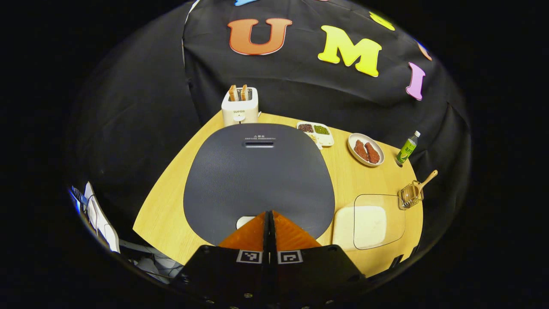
the point at (217, 80) distance from lens: 0.608 metres
the dark grey rice cooker at pixel (259, 178)-the wooden table at pixel (170, 201) closer to camera: the dark grey rice cooker
camera range to the point at (203, 69): 0.552 metres
point-to-point distance the white toaster at pixel (240, 107)–the point at (241, 74): 0.364 metres
depth of the point at (309, 57): 0.470 metres
distance from camera to the white toaster at pixel (240, 107): 0.384 metres
